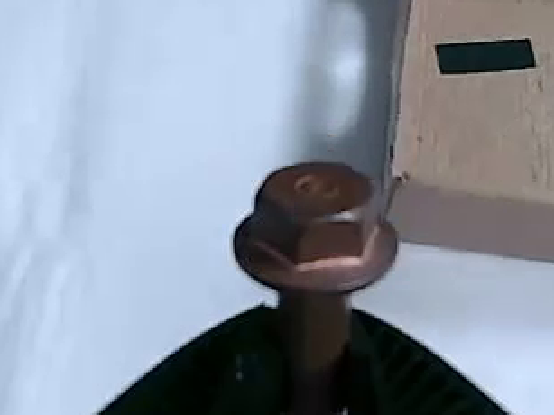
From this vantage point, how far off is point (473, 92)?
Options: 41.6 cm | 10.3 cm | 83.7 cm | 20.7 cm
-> 41.6 cm
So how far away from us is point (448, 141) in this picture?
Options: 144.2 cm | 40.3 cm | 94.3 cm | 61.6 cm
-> 40.3 cm
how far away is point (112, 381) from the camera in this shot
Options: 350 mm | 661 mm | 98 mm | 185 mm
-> 350 mm
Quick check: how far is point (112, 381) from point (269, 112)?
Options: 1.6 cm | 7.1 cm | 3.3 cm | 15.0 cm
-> 15.0 cm
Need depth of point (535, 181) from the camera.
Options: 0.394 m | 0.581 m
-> 0.394 m
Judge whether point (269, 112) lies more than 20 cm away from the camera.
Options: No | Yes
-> Yes
